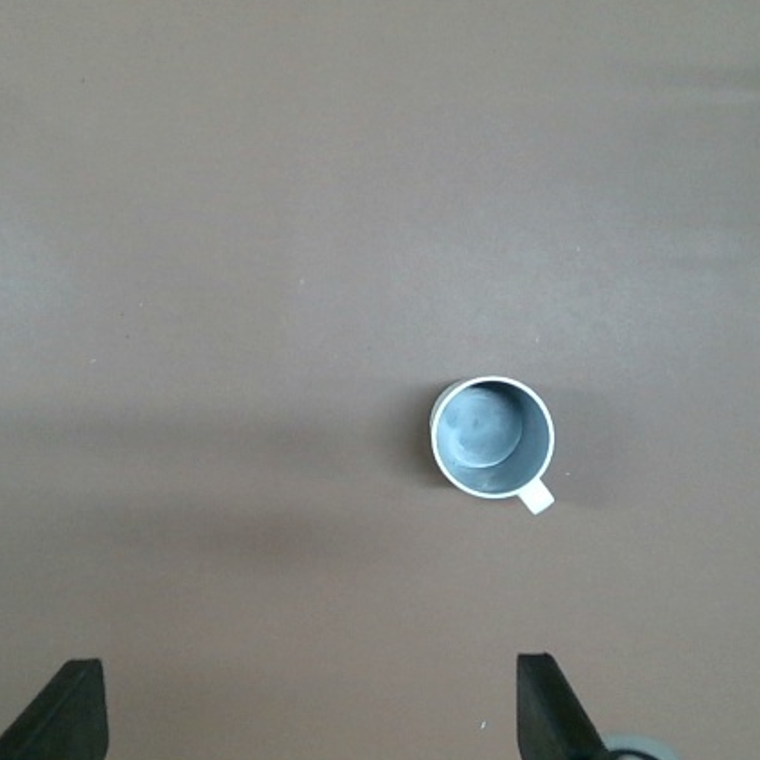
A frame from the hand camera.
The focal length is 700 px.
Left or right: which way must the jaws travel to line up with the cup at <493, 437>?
right

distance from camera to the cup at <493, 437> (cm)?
57.1 cm

